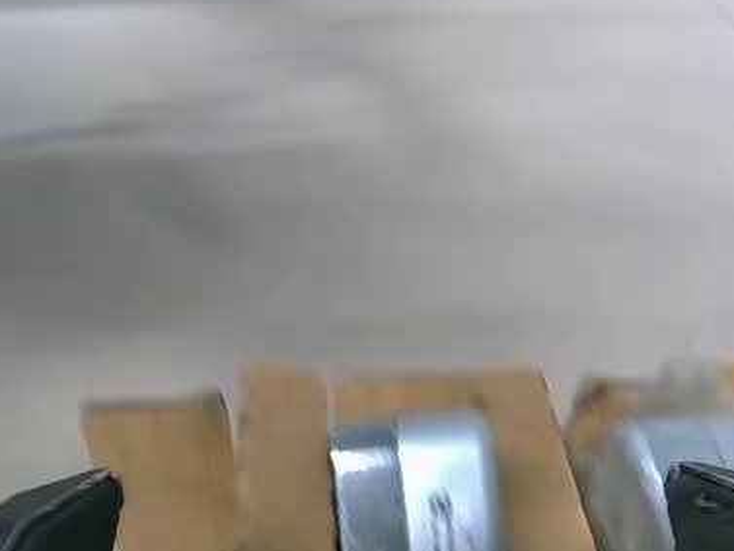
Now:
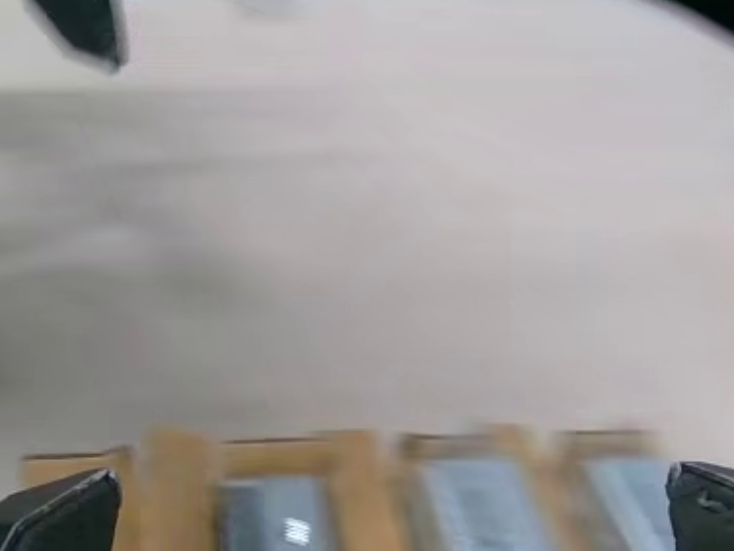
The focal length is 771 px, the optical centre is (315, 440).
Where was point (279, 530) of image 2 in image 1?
moved
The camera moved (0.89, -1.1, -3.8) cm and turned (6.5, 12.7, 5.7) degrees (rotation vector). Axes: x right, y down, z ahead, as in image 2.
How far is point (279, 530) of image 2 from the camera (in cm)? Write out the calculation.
Same point in image 1: it moved, so can't triangulate
Depth ≈ 17.3 cm
